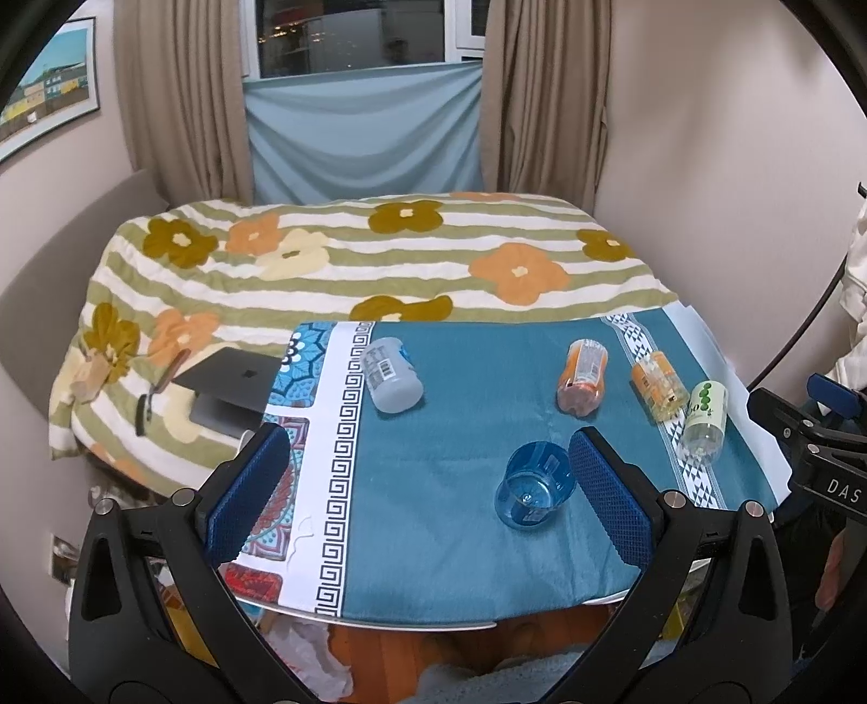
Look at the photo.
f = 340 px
**Question:** To slide the laptop toward the white bottle at (395,387), which way should I push it, right or left, from the camera's view?
**Answer:** right

**Question:** Which side of centre, left or right, is the only one the laptop is absent from?
**Answer:** right

**Question:** Suppose the laptop and the white bottle at (395,387) were shifted, keeping their distances from the camera, so it looked straight through both. Which would be in front, the white bottle at (395,387) or the laptop?
**Answer:** the white bottle

